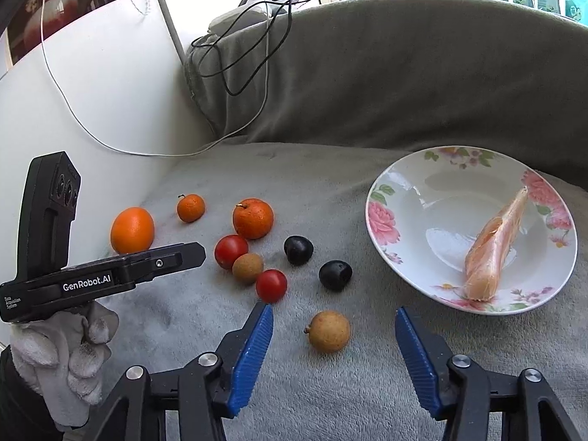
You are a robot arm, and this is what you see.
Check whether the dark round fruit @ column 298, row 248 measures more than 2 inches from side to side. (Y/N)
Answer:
N
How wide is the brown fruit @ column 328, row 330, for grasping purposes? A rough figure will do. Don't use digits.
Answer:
one inch
